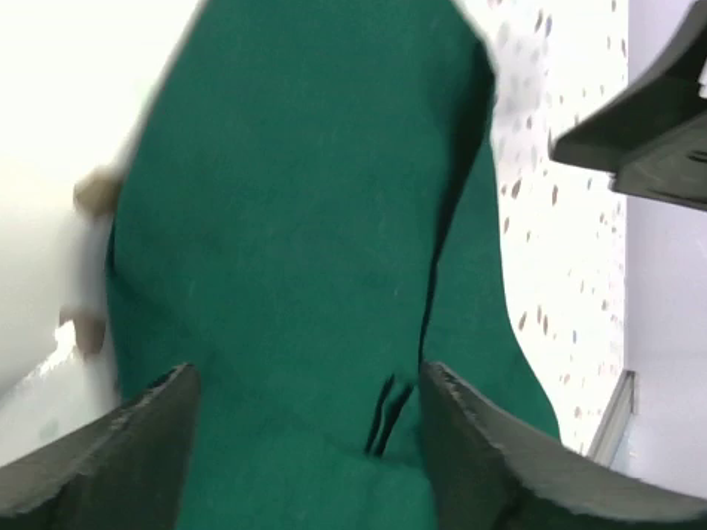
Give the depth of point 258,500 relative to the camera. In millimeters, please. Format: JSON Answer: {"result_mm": 220}
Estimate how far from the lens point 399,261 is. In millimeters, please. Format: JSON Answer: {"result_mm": 290}
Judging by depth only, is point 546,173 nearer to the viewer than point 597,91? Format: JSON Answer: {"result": true}
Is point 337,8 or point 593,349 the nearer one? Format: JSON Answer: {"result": "point 337,8"}
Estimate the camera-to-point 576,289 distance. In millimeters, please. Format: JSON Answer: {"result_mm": 581}
